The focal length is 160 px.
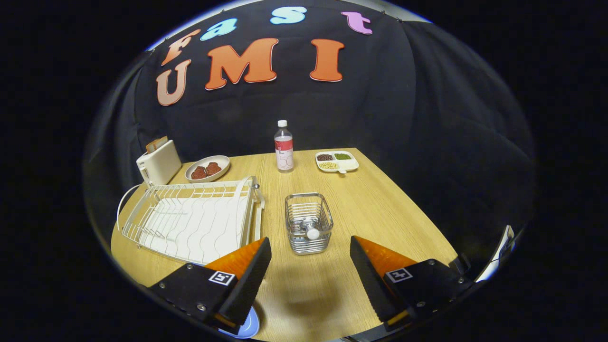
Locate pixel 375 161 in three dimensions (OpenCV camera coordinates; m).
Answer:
(0.377, -0.101, 0.803)

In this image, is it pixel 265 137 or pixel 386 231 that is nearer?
pixel 386 231

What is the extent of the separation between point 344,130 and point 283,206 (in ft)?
1.75

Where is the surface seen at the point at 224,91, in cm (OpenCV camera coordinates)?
(-36.8, -44.0, 51.6)

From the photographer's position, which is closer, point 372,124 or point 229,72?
point 229,72

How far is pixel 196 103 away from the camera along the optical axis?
51.3 cm

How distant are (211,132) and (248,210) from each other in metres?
0.59

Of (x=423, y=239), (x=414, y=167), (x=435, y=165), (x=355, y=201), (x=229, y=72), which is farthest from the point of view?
(x=414, y=167)

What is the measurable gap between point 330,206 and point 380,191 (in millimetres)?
169

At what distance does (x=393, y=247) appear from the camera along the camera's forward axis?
25.2 cm

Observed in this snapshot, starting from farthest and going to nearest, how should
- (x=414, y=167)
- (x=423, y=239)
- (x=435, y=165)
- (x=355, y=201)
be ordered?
(x=414, y=167) > (x=435, y=165) > (x=355, y=201) > (x=423, y=239)

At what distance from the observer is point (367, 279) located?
80 mm

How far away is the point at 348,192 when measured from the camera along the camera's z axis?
42.6 cm

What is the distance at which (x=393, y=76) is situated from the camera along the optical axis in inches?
20.73

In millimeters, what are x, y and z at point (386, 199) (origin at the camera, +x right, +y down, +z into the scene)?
(220, 69, 390)

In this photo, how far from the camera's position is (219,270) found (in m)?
0.07

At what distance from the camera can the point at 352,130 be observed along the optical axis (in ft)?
2.33

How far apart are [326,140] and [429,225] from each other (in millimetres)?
603

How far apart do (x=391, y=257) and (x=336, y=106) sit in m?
0.71

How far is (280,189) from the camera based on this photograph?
44.1cm

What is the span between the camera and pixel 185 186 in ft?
1.08

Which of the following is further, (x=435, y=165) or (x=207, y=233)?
(x=435, y=165)

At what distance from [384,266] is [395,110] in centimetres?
82.8
